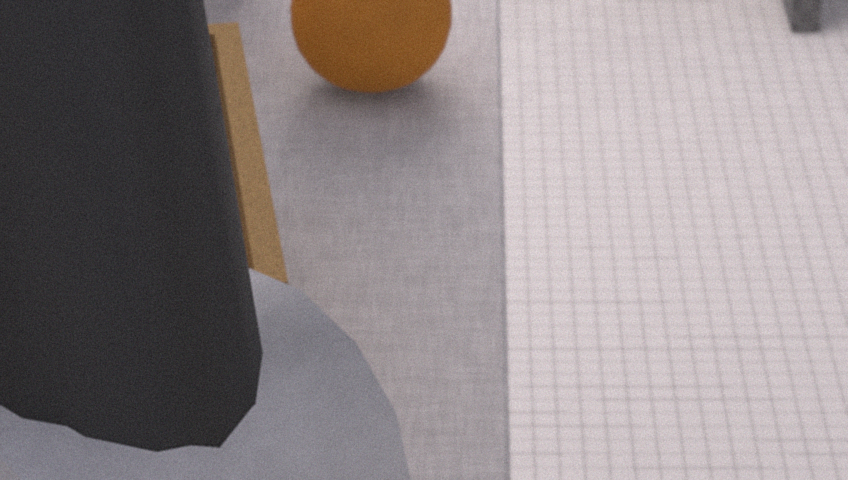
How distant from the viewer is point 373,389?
51.0cm

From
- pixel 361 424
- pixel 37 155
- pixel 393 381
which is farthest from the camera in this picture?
pixel 393 381

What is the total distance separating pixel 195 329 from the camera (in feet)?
1.539

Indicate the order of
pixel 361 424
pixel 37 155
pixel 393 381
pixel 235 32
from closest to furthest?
1. pixel 37 155
2. pixel 361 424
3. pixel 393 381
4. pixel 235 32

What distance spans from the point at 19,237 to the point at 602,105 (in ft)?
6.412

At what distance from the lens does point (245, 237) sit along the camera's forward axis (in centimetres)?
75.2

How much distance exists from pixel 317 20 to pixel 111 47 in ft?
1.723

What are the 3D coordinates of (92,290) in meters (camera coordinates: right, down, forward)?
(-0.066, 0.010, 0.457)

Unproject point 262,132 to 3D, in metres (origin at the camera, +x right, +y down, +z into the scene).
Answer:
(-0.068, -0.045, 0.963)

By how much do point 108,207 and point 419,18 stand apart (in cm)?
52.2

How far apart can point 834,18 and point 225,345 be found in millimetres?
2170

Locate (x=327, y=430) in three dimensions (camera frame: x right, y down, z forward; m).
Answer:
(-0.021, 0.041, 0.499)

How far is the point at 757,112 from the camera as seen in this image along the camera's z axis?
2366mm

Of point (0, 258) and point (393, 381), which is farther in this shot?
point (393, 381)

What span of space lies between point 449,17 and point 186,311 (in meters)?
0.528

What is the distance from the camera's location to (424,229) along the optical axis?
888mm

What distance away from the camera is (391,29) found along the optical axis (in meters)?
0.957

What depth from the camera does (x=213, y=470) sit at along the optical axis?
1.568ft

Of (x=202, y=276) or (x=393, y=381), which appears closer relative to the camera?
(x=202, y=276)

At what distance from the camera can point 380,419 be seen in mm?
508

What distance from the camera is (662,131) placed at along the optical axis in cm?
233.0
